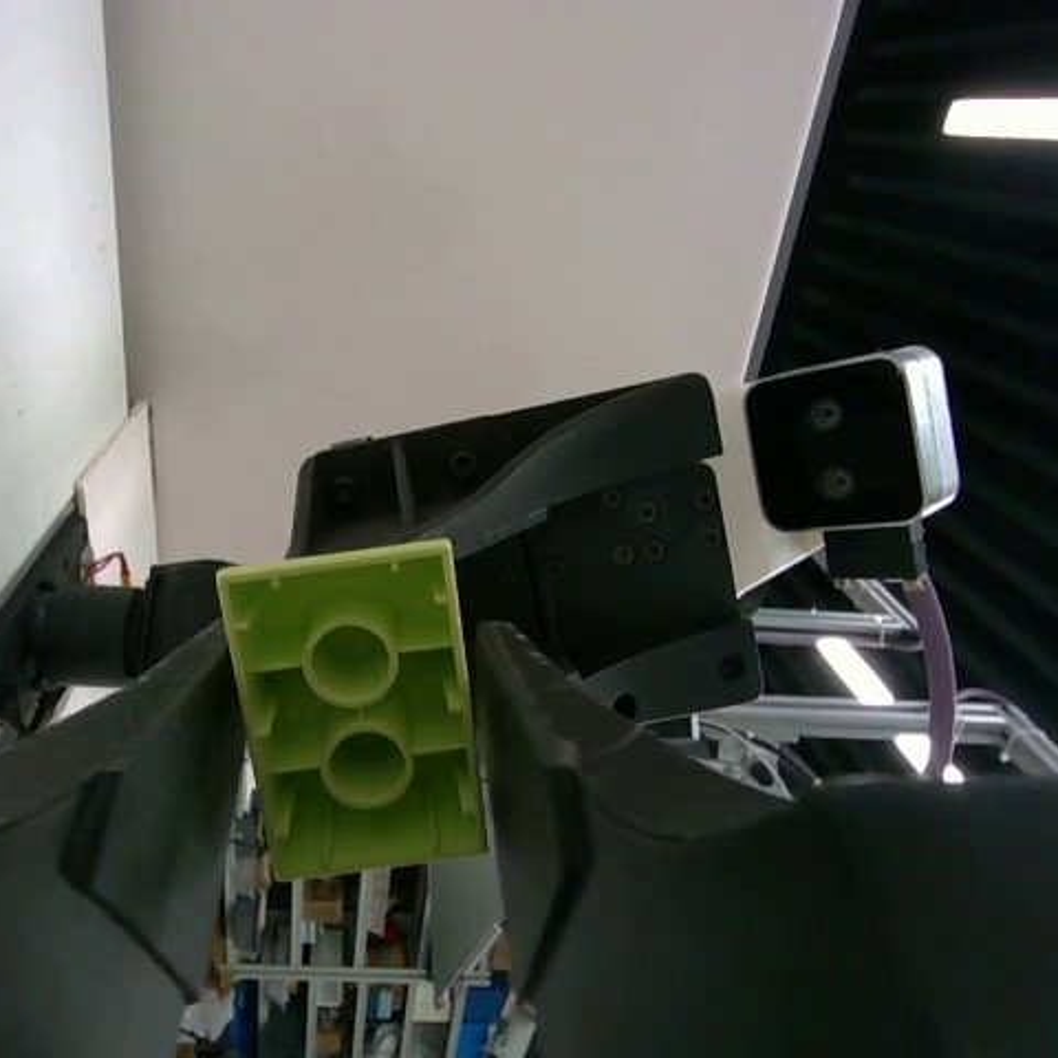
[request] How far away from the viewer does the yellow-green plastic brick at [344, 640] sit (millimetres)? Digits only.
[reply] 131
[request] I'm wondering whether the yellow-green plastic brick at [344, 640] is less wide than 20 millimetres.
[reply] no
